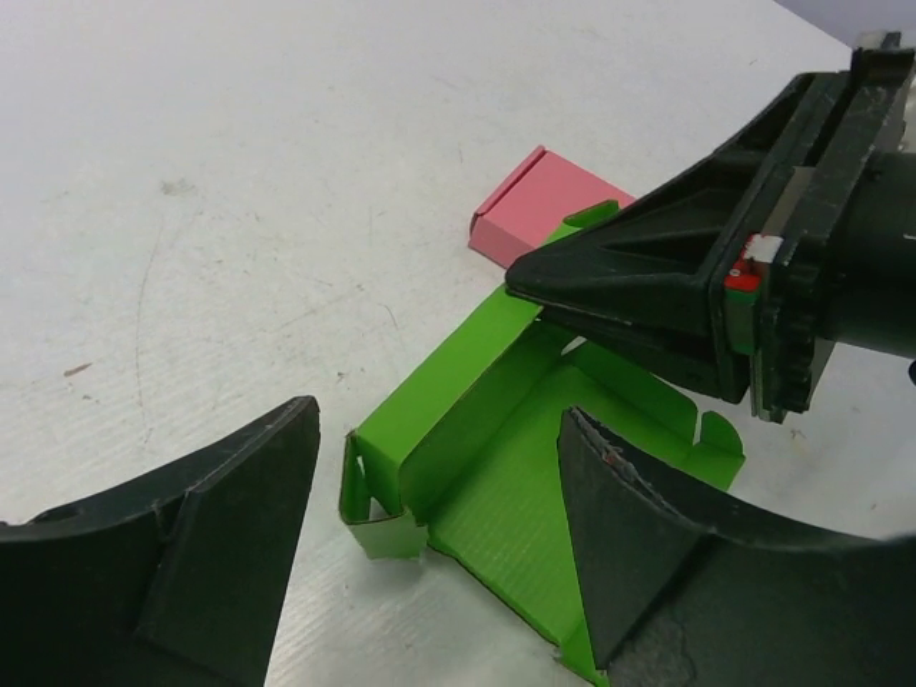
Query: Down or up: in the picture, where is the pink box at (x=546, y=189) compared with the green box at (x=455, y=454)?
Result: up
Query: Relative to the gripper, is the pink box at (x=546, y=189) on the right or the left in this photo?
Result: right
